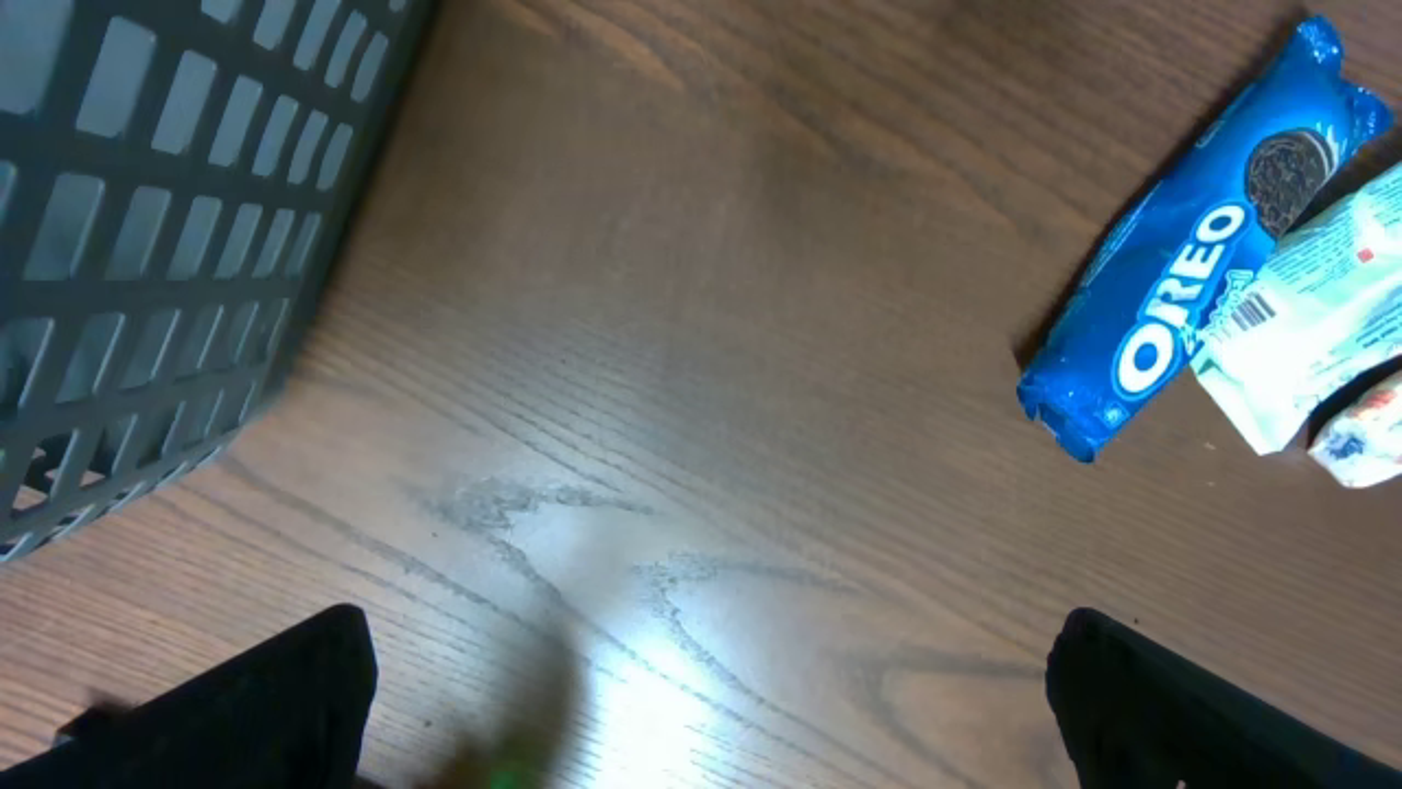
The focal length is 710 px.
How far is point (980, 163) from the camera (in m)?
0.319
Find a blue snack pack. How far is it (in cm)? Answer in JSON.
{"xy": [1186, 250], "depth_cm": 29.4}
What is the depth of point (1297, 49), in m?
0.289
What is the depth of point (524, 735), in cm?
36.0
